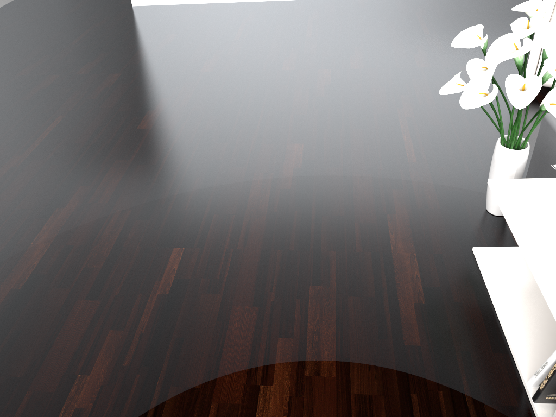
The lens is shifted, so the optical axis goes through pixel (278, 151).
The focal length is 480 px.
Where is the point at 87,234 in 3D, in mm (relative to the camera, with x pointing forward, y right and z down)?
(1886, -751, 330)

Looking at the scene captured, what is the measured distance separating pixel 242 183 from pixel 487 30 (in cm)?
229

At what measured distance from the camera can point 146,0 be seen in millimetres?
4402

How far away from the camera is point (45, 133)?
2578 millimetres

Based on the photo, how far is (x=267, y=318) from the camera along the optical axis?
1508 mm

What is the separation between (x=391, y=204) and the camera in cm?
191

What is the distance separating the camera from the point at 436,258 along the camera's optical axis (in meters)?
1.66

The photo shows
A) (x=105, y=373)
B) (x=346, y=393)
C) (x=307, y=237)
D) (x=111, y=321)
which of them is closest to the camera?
(x=346, y=393)

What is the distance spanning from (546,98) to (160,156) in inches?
64.7

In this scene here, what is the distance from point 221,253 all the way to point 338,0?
3033mm

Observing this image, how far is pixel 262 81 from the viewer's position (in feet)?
9.61

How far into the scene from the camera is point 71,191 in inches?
83.7

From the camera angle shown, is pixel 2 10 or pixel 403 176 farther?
pixel 2 10

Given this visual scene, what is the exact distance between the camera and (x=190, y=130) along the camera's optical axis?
98.5 inches

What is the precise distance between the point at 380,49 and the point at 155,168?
69.8 inches

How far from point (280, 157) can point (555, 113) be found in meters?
1.19

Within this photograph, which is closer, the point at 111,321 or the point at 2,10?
the point at 111,321

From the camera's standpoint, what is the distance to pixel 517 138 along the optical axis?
5.53 ft

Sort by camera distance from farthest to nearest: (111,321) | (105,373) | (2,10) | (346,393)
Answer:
(2,10) → (111,321) → (105,373) → (346,393)

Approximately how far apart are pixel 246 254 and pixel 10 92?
7.19 ft

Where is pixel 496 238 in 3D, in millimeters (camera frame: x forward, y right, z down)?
(1725, 789, 316)

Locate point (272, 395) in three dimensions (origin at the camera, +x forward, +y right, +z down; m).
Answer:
(1.30, -0.01, 0.66)

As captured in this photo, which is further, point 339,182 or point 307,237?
point 339,182
